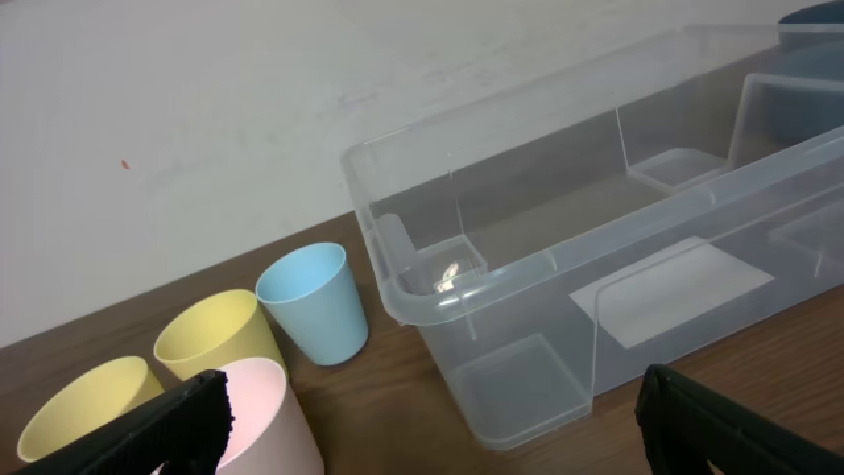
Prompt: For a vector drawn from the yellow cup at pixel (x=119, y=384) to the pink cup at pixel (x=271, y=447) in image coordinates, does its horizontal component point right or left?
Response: right

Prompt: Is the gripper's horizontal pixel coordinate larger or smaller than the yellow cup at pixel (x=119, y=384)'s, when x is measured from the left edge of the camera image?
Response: larger

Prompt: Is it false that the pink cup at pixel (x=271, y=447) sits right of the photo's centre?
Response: yes

